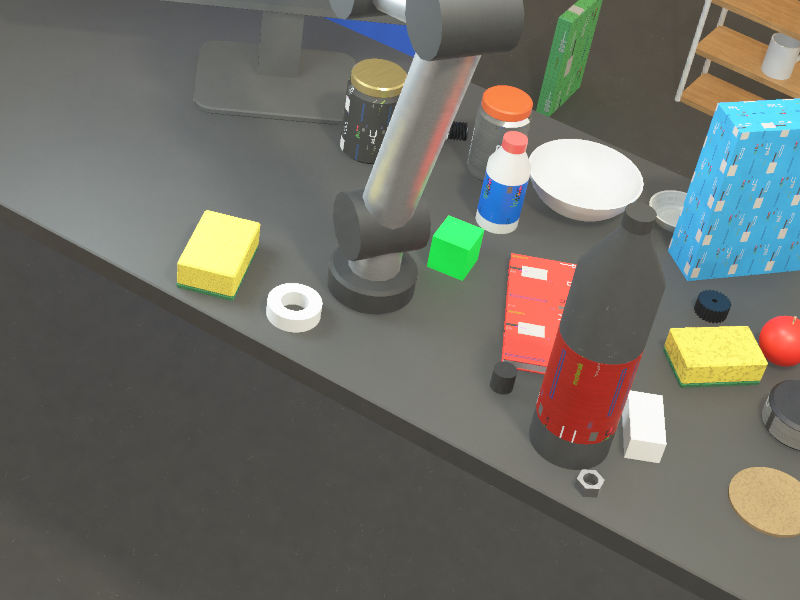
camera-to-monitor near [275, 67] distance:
1.97 m
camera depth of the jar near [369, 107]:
1.81 m
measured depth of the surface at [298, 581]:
2.31 m
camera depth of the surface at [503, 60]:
3.58 m
